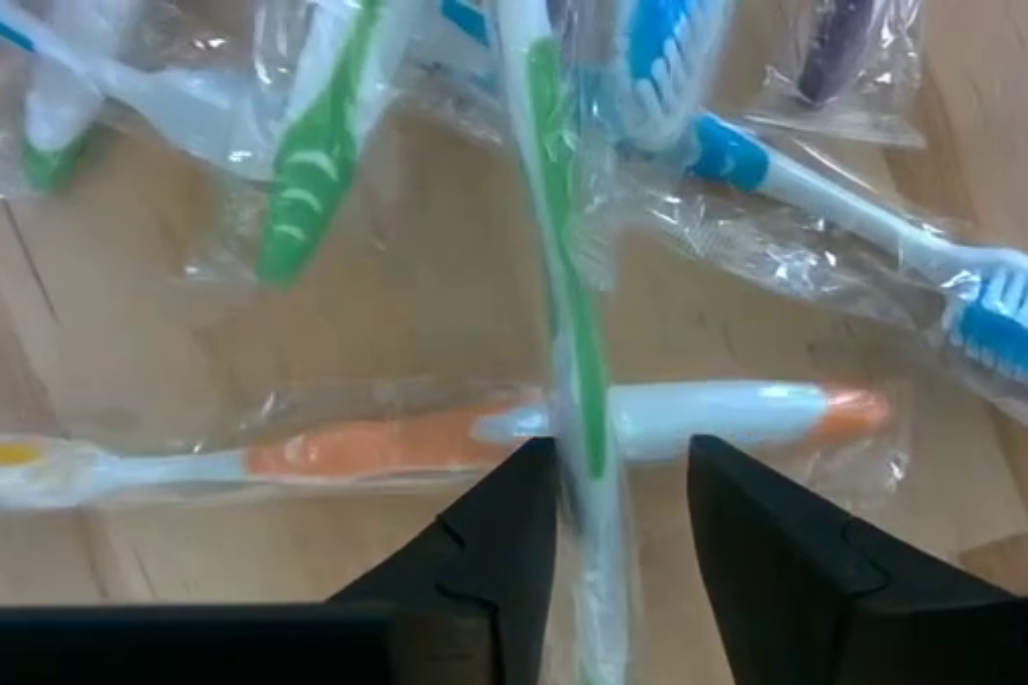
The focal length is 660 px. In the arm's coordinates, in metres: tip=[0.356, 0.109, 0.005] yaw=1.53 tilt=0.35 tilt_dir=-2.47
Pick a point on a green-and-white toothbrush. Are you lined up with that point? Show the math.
Green-and-white toothbrush: at (574, 384)
Going straight down, the gripper lands at: (638, 470)
Gap right in the image ≈ -0.011 m
Gap up in the image ≈ 0.015 m
Image right, in the arm's axes = (cos(yaw), sin(yaw)) = (cos(1.53), sin(1.53)) = (0.041, 0.999)
Image up, in the arm's axes = (-sin(yaw), cos(yaw)) = (-0.999, 0.041)
Move = gap right × image right + gap up × image up = -0.011 × (0.041, 0.999) + 0.015 × (-0.999, 0.041) = (-0.015, -0.010) m
Target = tip + move = (0.356, 0.109) + (-0.015, -0.010) = (0.341, 0.099) m
Distance to move = √((-0.015)² + (-0.010)²) = 0.018 m
Lined up (within 0.02 m)? 0.018 < 0.02, so yes
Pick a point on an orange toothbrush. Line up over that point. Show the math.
Orange toothbrush: at (437, 435)
Going straight down, the gripper lands at: (638, 470)
Gap right in the image ≈ -0.036 m
Gap up in the image ≈ 0.004 m
Image right, in the arm's axes = (cos(yaw), sin(yaw)) = (cos(1.53), sin(1.53)) = (0.041, 0.999)
Image up, in the arm's axes = (-sin(yaw), cos(yaw)) = (-0.999, 0.041)
Move = gap right × image right + gap up × image up = -0.036 × (0.041, 0.999) + 0.004 × (-0.999, 0.041) = (-0.005, -0.036) m
Target = tip + move = (0.356, 0.109) + (-0.005, -0.036) = (0.351, 0.073) m
Distance to move = √((-0.005)² + (-0.036)²) = 0.036 m
Already lined up (within 0.02 m)? 0.036 ≥ 0.02, so no
